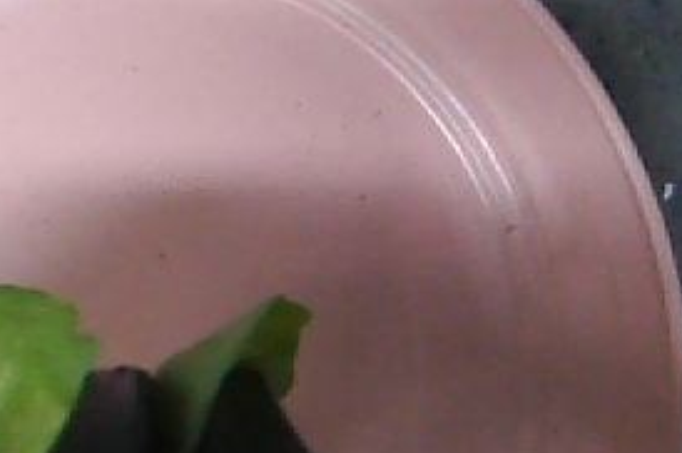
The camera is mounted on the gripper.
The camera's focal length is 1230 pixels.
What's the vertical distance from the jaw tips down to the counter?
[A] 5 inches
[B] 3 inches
A
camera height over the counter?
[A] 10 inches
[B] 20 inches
A
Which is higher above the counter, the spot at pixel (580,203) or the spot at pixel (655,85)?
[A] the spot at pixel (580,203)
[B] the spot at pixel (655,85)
A
